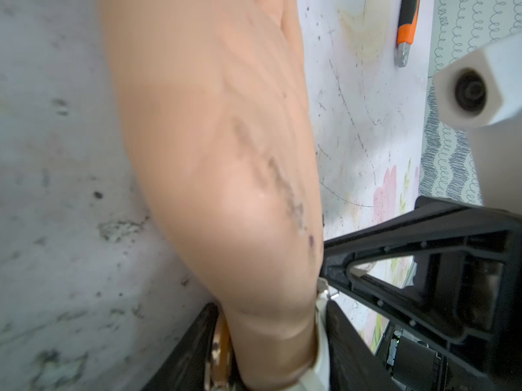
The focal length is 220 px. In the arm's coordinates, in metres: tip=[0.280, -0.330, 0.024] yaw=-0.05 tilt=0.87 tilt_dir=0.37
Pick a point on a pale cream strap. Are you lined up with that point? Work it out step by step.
Pale cream strap: pixel (323, 352)
Going straight down, the gripper lands at: (250, 301)
Offset right in the image ≈ -0.003 m
Offset up in the image ≈ 0.004 m
Image right, in the arm's axes = (cos(yaw), sin(yaw)) = (cos(-0.05), sin(-0.05)) = (0.999, -0.050)
Image up, in the arm's axes = (-sin(yaw), cos(yaw)) = (0.050, 0.999)
Move = offset right · image right + offset up · image up = -0.003 · (0.999, -0.050) + 0.004 · (0.050, 0.999) = (-0.003, 0.004) m
Goal = tip + move = (0.280, -0.330) + (-0.003, 0.004) = (0.277, -0.326) m
Distance to move = √((-0.003)² + 0.004²) = 0.005 m
Lined up (within 0.02 m)? 0.005 < 0.02, so yes
